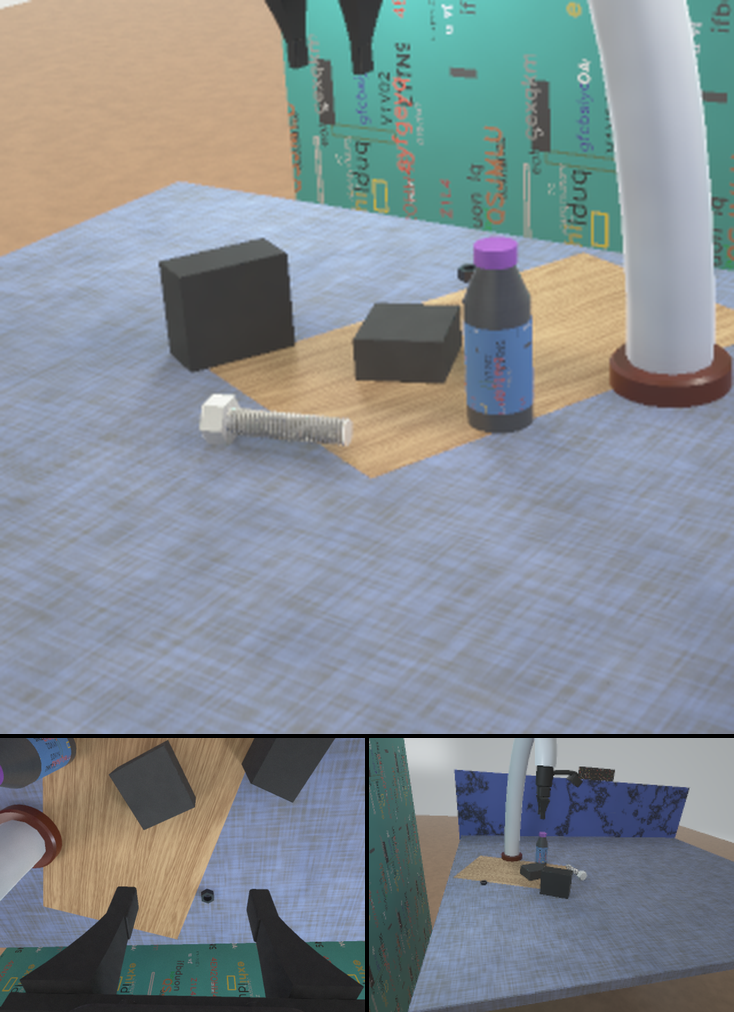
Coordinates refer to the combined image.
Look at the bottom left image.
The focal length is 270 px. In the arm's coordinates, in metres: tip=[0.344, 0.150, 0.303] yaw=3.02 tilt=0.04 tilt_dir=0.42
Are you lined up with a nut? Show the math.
Nut: at (209, 898)
Going straight down, the gripper lands at: (200, 777)
Error right in the image: about 0.018 m
Error up in the image: about -0.186 m
Image right, in the arm's axes = (cos(yaw), sin(yaw)) = (cos(3.02), sin(3.02)) = (-0.993, 0.121)
Image up, in the arm's axes = (-sin(yaw), cos(yaw)) = (-0.121, -0.993)
Move = error right * image right + error up * image up = 0.018 * (-0.993, 0.121) + (-0.186) * (-0.121, -0.993) = (0.005, 0.187) m
Goal = tip + move = (0.344, 0.150) + (0.005, 0.187) = (0.349, 0.337) m
Length of the move = sqrt(0.005^2 + 0.187^2) = 0.187 m
Lined up (within 0.02 m)? 0.187 >= 0.02, so no
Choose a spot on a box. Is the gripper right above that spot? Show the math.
Box: at (154, 786)
Going straight down, the gripper lands at: (200, 777)
Error right in the image: about -0.051 m
Error up in the image: about -0.002 m
Image right, in the arm's axes = (cos(yaw), sin(yaw)) = (cos(3.02), sin(3.02)) = (-0.993, 0.121)
Image up, in the arm's axes = (-sin(yaw), cos(yaw)) = (-0.121, -0.993)
Move = error right * image right + error up * image up = -0.051 * (-0.993, 0.121) + (-0.002) * (-0.121, -0.993) = (0.051, -0.004) m
Goal = tip + move = (0.344, 0.150) + (0.051, -0.004) = (0.395, 0.146) m
Length of the move = sqrt(0.051^2 + (-0.004)^2) = 0.051 m
Lined up (within 0.02 m)? 0.051 >= 0.02, so no
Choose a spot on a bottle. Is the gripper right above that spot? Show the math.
Bottle: at (33, 753)
Going straight down, the gripper lands at: (200, 777)
Error right in the image: about -0.147 m
Error up in the image: about 0.039 m
Image right, in the arm's axes = (cos(yaw), sin(yaw)) = (cos(3.02), sin(3.02)) = (-0.993, 0.121)
Image up, in the arm's axes = (-sin(yaw), cos(yaw)) = (-0.121, -0.993)
Move = error right * image right + error up * image up = -0.147 * (-0.993, 0.121) + 0.039 * (-0.121, -0.993) = (0.141, -0.057) m
Goal = tip + move = (0.344, 0.150) + (0.141, -0.057) = (0.485, 0.093) m
Length of the move = sqrt(0.141^2 + (-0.057)^2) = 0.152 m
Lined up (within 0.02 m)? 0.152 >= 0.02, so no
